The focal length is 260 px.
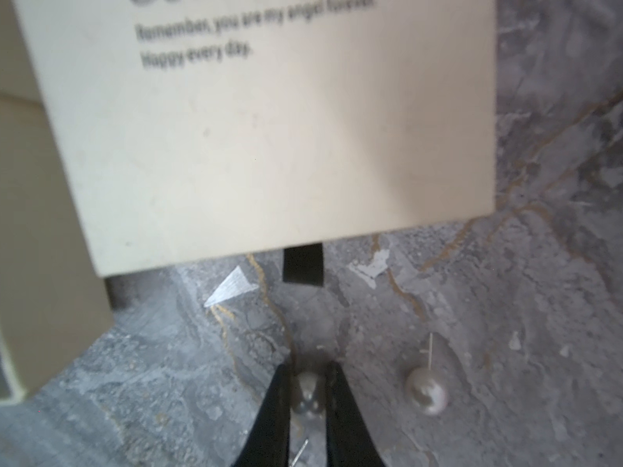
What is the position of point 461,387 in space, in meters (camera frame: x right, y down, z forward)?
(0.058, 0.055, 0.102)

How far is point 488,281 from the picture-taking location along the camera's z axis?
9.3 centimetres

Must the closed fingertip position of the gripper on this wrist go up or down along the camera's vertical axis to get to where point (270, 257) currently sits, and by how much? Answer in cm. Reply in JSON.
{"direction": "up", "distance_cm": 4.2}

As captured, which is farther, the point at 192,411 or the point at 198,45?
the point at 192,411

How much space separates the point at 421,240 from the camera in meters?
0.089

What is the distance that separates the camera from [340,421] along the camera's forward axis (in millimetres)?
67

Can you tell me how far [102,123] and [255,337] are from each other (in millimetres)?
75

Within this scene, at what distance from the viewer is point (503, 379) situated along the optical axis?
0.102m

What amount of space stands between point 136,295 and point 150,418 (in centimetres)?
4.9

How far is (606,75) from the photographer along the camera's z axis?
0.262 ft

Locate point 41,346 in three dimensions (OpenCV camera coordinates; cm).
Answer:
(-6.7, 2.6, 6.5)

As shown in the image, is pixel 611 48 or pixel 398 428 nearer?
pixel 611 48

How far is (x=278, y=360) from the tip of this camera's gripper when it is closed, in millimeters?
14

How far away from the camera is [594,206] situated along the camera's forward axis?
88 mm

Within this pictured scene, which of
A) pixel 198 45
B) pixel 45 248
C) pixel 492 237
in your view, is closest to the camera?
pixel 198 45

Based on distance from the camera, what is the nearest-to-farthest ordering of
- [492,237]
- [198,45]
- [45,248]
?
[198,45] < [45,248] < [492,237]

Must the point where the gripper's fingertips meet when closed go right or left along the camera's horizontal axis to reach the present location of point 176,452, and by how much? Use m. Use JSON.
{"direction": "left", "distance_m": 0.055}

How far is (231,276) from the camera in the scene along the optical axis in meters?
0.091

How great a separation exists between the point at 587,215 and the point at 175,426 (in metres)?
0.167

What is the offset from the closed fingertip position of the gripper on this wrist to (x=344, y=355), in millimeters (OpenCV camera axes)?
(12, -7, 2)

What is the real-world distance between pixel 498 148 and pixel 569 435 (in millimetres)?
114

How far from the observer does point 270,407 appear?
7.2cm

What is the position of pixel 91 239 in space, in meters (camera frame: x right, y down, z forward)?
(-0.043, 0.001, 0.051)

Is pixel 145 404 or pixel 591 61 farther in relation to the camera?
pixel 145 404

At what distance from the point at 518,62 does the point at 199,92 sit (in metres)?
0.092

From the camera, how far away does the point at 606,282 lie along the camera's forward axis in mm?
94

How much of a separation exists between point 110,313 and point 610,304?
0.579 feet
